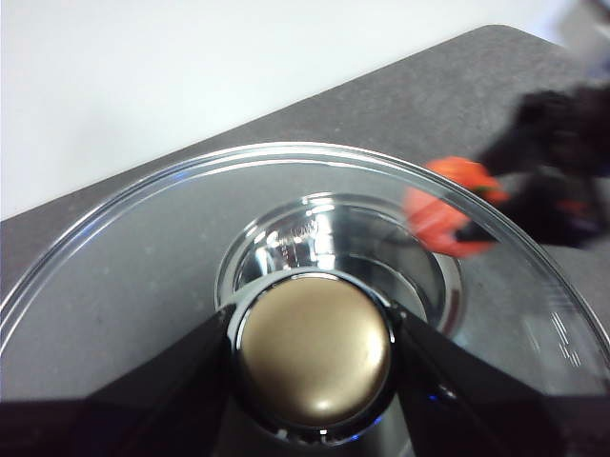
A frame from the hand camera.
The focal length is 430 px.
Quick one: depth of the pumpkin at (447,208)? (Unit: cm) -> approximately 20.0 cm
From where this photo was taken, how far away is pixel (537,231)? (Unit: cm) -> approximately 31.6 cm
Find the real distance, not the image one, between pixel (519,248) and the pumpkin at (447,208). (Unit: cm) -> approximately 3.5 cm
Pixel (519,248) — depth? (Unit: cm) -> approximately 18.7 cm
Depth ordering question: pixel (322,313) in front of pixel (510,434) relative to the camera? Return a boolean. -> false
